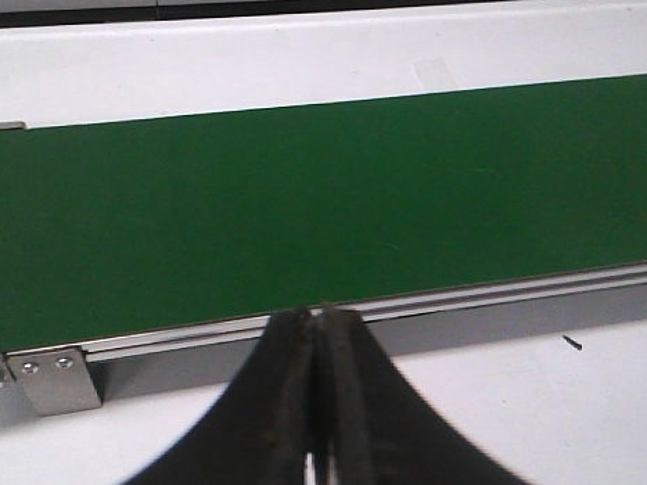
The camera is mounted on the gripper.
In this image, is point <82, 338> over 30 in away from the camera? no
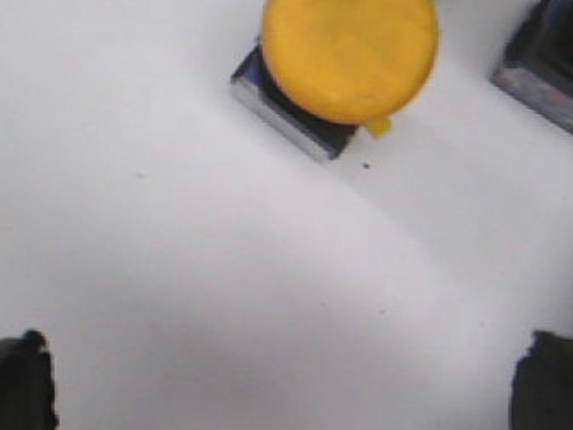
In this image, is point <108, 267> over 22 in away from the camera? no
